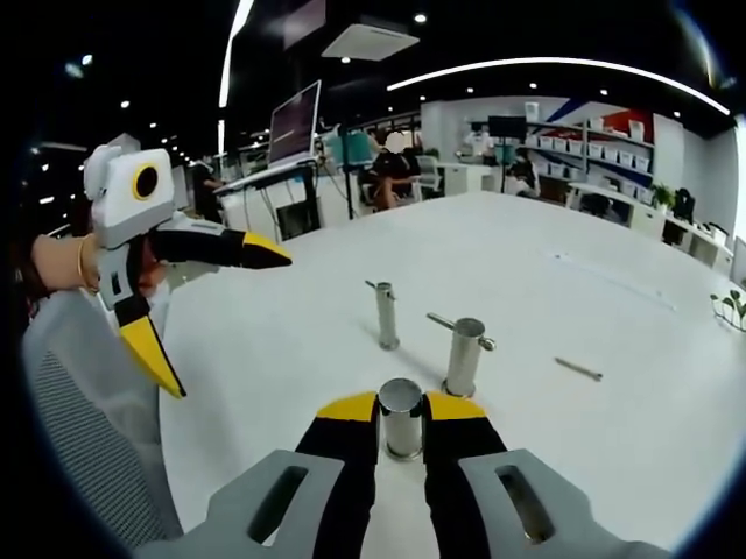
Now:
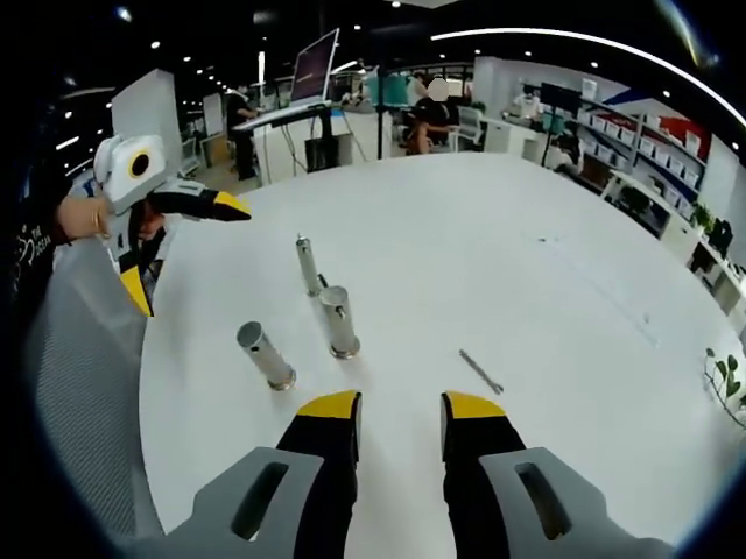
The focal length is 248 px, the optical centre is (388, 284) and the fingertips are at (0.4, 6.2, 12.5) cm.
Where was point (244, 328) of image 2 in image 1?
[387, 387]
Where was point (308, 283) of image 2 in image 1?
[382, 336]
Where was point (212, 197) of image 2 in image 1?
[239, 237]
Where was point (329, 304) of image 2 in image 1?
[466, 338]
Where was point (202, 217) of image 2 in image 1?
[224, 264]
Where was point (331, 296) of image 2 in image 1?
[471, 328]
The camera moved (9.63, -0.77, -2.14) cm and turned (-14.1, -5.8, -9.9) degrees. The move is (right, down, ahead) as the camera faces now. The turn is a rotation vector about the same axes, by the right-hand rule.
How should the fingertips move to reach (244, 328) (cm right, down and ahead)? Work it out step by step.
Same point in image 1: (387, 387)
Lens distortion: too large to triangulate
Depth by eye ≈ 13.6 cm
Right of the camera ≈ -9.2 cm
Down from the camera ≈ 2.8 cm
Offset = (right, down, depth) - fingertips = (-9.2, 2.8, 13.6) - (0.4, 6.2, 12.5) = (-9.6, -3.4, 1.1) cm
Between the fingers? no
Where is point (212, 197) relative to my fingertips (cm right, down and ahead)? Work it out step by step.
Same point in image 1: (239, 237)
Lens distortion: too large to triangulate
Depth by eye ≈ 20.3 cm
Right of the camera ≈ -18.8 cm
Down from the camera ≈ -9.3 cm
Offset = (right, down, depth) - fingertips = (-18.8, -9.3, 20.3) - (0.4, 6.2, 12.5) = (-19.2, -15.5, 7.8) cm
Between the fingers? no
